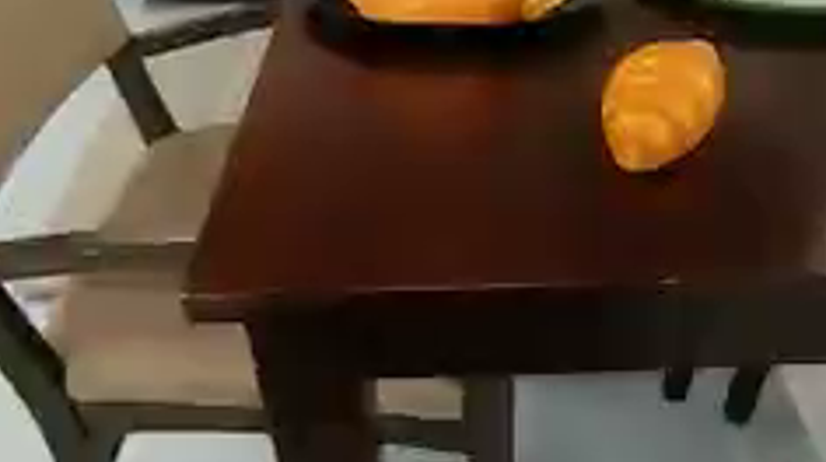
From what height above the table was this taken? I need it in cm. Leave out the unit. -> 24.3
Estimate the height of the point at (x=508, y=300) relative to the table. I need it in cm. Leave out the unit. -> 0.0
